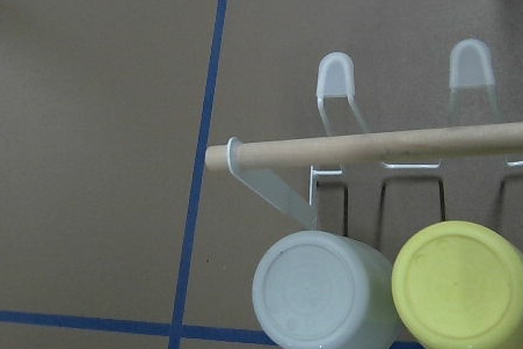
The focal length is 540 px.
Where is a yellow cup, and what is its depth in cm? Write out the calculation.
Position in the image: (464, 288)
Edge pixels: (422, 343), (516, 249)
Span in pixels = √((516 − 422)² + (343 − 249)²) = 133 px
Actual span ≈ 5.6 cm
Depth = focal length × actual span / span in pixels = 540 × 5.6 / 133 = 22.7 cm
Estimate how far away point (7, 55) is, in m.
0.60
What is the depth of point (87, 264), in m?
0.48
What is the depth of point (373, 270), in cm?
25.4
